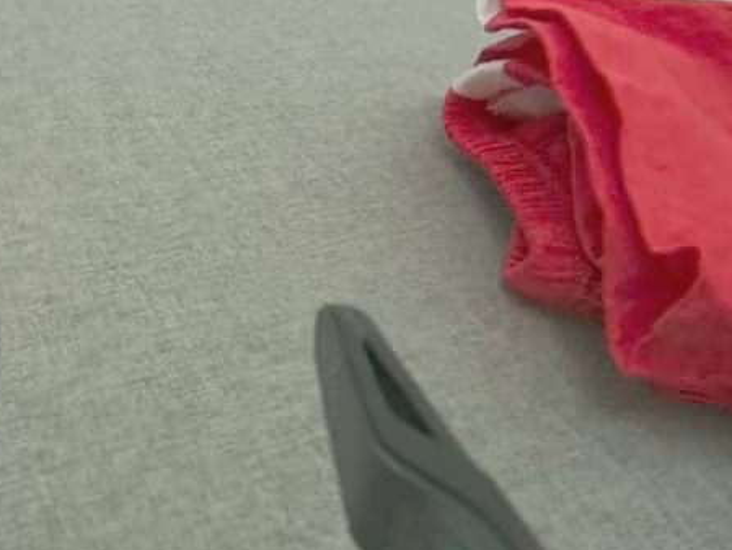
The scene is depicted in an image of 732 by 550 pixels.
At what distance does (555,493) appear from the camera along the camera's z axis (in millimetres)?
188

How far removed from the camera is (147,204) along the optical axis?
0.208 metres

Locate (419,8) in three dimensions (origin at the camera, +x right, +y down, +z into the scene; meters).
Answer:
(0.023, -0.119, 0.376)

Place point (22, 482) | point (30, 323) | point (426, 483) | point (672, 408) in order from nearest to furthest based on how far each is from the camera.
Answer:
point (426, 483) → point (22, 482) → point (30, 323) → point (672, 408)

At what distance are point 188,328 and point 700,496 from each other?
121mm

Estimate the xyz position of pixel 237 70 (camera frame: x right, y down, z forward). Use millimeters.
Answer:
(-43, -72, 280)

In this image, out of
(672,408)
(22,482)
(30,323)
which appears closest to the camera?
(22,482)

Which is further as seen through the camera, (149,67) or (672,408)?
(149,67)

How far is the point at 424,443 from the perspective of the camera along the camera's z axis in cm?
8.7

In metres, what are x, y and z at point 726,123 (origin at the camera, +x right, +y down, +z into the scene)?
(0.101, -0.044, 0.265)

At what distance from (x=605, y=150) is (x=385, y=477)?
15.9cm

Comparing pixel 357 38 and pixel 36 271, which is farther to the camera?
pixel 357 38

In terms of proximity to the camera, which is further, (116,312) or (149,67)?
(149,67)

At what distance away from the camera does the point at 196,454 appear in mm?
159

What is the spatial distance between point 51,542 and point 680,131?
18.9cm

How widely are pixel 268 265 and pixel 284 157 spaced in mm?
51

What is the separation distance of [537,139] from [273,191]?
83 millimetres

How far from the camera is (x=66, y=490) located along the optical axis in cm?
14.3

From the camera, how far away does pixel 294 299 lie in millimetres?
201

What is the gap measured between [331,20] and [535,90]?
0.108m

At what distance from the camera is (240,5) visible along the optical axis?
32.8cm

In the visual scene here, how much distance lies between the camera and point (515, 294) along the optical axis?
233mm

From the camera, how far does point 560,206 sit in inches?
9.45
